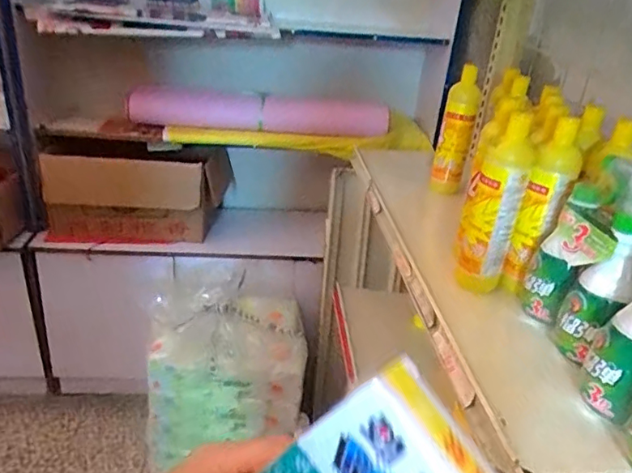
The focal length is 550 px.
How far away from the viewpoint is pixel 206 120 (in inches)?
68.65

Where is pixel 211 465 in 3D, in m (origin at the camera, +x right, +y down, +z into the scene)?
(-0.052, 0.113, 0.270)

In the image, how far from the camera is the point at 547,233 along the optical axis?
2.138 feet

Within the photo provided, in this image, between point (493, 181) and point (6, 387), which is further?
point (6, 387)

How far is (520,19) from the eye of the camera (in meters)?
1.17

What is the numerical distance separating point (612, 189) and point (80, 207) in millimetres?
1392

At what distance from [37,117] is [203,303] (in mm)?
673

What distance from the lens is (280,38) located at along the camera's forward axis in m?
1.55

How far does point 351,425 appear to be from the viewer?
206 millimetres

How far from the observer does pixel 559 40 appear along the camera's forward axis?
43.72 inches

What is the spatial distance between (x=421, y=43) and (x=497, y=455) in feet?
4.69

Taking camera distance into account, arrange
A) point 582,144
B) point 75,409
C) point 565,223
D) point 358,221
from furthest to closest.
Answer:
1. point 75,409
2. point 358,221
3. point 582,144
4. point 565,223

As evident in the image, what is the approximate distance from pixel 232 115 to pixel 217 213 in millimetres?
352

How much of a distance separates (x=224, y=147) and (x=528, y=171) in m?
1.12

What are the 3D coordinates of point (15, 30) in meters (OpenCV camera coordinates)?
(-0.593, -0.407, 1.078)

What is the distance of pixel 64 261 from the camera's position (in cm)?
160.0

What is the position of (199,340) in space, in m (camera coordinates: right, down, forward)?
(-0.281, 0.252, 1.319)

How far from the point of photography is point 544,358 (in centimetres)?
62.6

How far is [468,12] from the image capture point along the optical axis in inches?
60.16

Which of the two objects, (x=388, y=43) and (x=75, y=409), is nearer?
(x=388, y=43)

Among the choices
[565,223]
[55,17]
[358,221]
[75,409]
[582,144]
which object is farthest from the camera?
[75,409]

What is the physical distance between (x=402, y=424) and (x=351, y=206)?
141.6cm

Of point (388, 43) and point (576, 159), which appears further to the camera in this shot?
point (388, 43)
